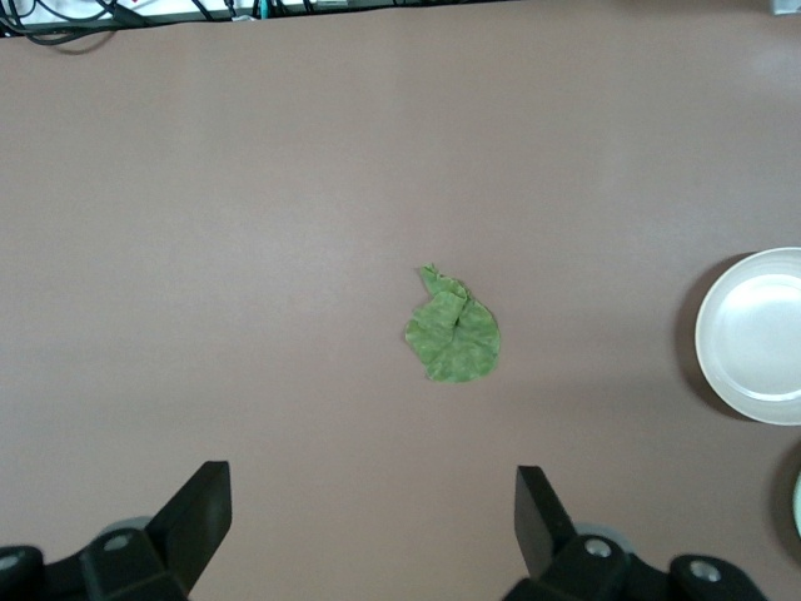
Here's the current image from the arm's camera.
Can the hand, opened 10 in, get around the lettuce?

Yes

camera to the beige plate distance pls

Approximately 21.6 in.

